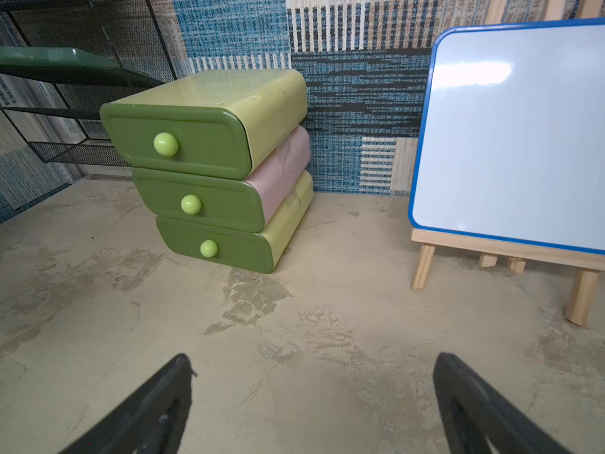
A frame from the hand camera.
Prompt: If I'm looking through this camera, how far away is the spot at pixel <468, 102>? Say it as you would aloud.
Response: twenty-seven centimetres

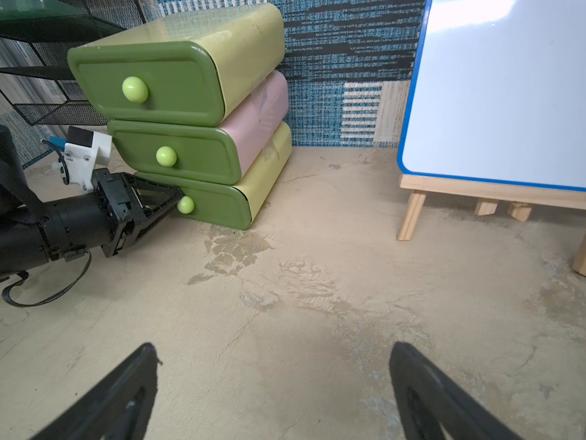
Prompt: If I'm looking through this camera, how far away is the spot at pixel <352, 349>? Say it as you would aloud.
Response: twenty-five centimetres

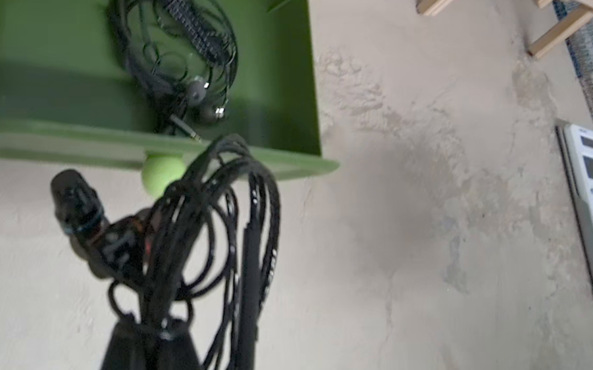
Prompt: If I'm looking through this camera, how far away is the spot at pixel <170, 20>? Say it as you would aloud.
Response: twenty-seven centimetres

